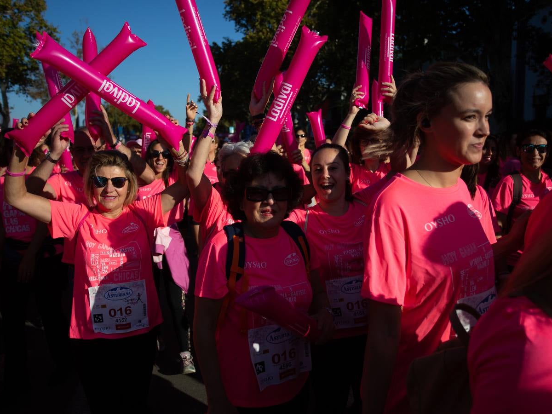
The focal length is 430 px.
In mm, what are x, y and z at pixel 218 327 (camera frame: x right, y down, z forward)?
(-273, 575, 2061)

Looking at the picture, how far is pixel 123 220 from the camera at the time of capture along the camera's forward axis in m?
2.84

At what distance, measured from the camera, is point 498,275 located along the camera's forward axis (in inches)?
125

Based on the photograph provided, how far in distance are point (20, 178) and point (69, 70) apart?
2.34 feet

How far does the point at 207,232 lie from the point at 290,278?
40.7 inches

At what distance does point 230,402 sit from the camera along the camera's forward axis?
198 cm

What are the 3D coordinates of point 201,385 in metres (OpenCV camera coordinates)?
(-0.65, 1.55, 3.75)

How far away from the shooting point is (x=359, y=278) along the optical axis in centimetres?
255

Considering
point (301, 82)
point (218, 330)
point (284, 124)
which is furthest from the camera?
point (284, 124)

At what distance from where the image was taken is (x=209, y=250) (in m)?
2.03

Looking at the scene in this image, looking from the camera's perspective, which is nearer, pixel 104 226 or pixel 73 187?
pixel 104 226

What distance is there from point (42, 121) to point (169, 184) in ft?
6.50

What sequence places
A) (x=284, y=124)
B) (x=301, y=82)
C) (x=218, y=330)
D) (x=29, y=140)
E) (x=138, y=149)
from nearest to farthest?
(x=218, y=330)
(x=29, y=140)
(x=301, y=82)
(x=284, y=124)
(x=138, y=149)

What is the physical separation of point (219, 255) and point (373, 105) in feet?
8.54

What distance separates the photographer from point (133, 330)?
8.93 ft

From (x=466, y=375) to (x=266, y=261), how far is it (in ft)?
3.83

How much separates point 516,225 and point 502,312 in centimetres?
169

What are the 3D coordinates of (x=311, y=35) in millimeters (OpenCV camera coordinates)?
(261, -1257, 3147)

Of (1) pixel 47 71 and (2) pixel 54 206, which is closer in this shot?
(2) pixel 54 206

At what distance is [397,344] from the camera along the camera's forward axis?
1540 mm

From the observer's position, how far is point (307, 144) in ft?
64.0

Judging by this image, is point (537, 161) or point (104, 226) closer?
point (104, 226)

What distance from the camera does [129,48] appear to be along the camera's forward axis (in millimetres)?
2852
